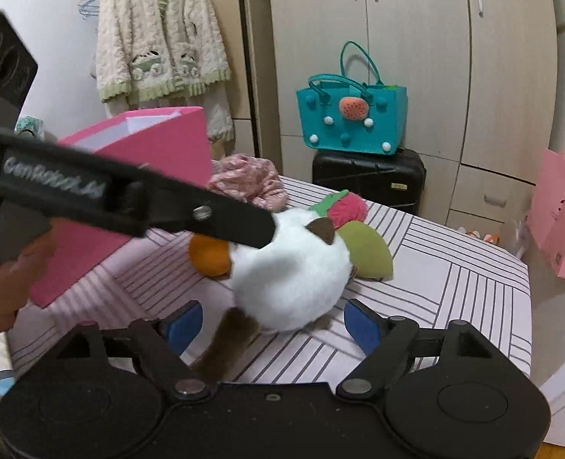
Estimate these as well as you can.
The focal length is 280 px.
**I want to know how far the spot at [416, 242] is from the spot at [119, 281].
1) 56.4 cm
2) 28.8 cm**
2

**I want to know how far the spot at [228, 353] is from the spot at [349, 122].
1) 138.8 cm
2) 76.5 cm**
2

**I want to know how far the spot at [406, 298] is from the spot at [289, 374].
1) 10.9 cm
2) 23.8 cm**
1

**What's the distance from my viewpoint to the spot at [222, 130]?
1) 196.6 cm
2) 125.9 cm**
2

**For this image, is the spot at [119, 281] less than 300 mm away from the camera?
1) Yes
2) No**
1

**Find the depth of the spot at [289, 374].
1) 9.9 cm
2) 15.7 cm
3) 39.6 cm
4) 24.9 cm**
2

